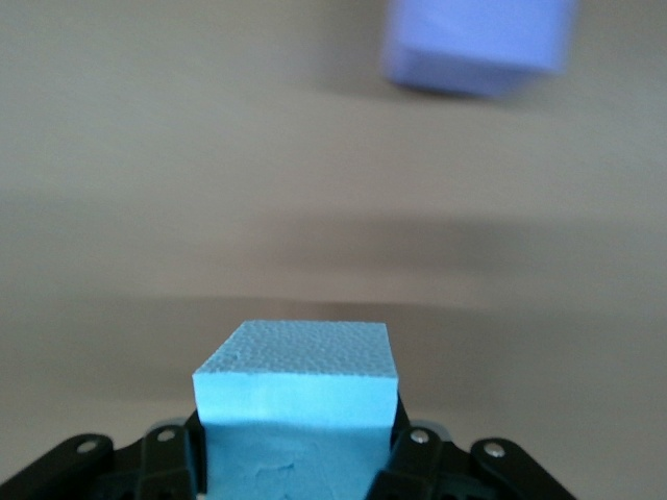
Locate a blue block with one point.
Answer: (297,388)
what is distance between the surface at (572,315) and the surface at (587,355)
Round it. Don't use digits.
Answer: Three centimetres
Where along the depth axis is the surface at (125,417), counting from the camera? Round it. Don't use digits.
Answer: Twenty-four centimetres
